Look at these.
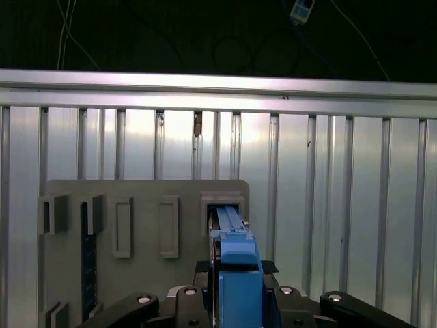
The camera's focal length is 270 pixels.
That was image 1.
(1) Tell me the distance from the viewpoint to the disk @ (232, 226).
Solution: around 6.8 inches
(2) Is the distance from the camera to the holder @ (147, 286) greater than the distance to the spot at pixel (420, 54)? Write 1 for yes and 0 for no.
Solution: 0
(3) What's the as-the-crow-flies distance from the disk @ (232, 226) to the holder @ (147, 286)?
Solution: around 6.1 inches
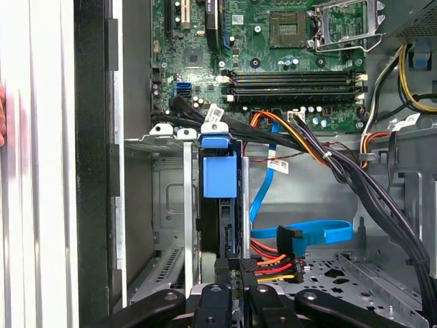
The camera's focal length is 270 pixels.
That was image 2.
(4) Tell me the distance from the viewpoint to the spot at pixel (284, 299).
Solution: around 4.3 inches
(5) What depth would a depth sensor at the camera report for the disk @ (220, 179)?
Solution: around 6.8 inches
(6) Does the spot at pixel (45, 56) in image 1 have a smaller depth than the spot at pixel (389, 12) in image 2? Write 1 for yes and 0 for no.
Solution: 0
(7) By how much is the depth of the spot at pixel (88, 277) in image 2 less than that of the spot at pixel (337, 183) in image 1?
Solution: 5.0 inches
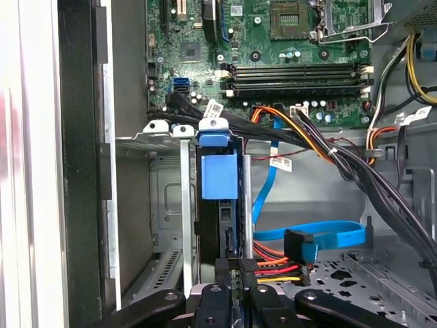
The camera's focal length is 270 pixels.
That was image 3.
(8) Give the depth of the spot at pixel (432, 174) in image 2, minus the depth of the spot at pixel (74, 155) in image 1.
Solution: -2.7 inches
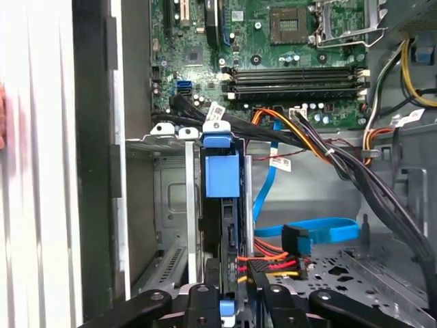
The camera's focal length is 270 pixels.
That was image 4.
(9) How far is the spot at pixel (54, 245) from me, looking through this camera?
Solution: around 13.3 inches
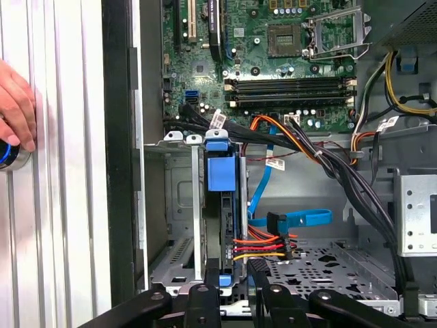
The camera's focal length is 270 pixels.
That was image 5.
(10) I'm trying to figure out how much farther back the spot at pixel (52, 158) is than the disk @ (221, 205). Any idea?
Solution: around 6.7 inches
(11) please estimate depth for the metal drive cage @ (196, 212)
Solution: around 8.5 inches
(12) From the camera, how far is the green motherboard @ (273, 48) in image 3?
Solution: around 11.7 inches
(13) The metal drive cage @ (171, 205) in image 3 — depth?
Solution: around 12.4 inches
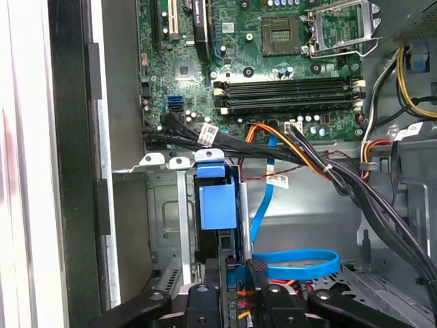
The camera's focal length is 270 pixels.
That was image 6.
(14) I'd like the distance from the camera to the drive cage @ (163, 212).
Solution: around 12.5 inches
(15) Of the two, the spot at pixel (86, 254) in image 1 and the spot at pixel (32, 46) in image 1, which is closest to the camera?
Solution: the spot at pixel (86, 254) in image 1
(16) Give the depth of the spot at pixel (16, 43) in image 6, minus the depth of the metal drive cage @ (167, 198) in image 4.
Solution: -7.2 inches
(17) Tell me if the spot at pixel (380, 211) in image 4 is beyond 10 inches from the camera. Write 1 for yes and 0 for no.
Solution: 0
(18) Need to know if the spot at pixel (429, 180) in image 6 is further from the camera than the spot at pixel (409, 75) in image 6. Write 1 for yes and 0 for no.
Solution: 0
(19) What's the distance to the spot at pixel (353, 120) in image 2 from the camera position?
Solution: around 12.2 inches
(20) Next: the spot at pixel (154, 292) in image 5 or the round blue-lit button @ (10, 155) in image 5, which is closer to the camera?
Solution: the spot at pixel (154, 292) in image 5
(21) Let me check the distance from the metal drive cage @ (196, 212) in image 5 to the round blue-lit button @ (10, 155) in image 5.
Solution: around 11.7 inches
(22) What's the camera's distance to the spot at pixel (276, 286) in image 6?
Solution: around 4.7 inches
